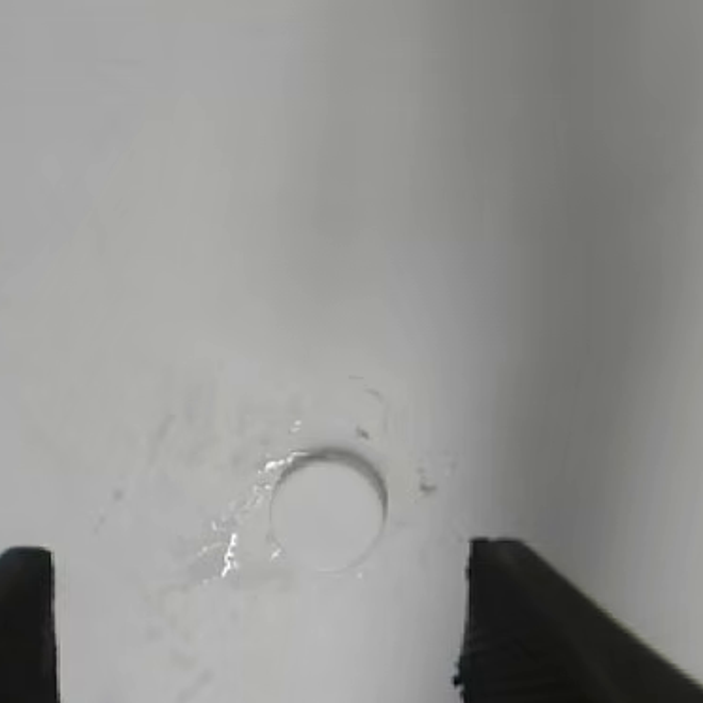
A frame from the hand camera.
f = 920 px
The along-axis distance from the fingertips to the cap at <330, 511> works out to 17.5 centimeters.
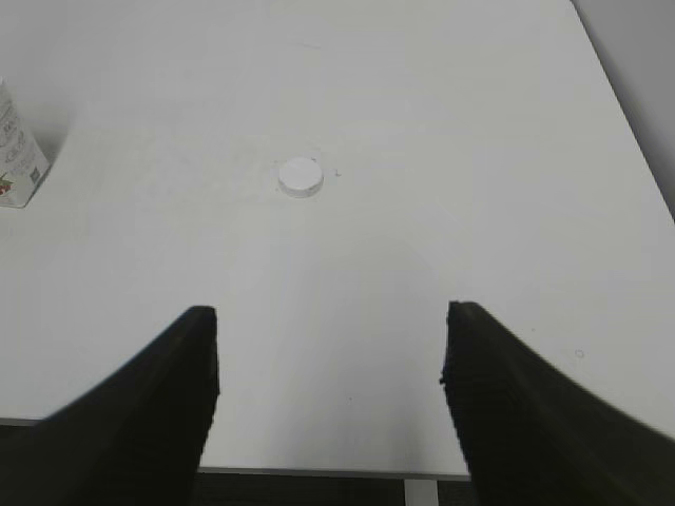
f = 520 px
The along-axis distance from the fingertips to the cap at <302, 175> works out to 34.2 centimeters.
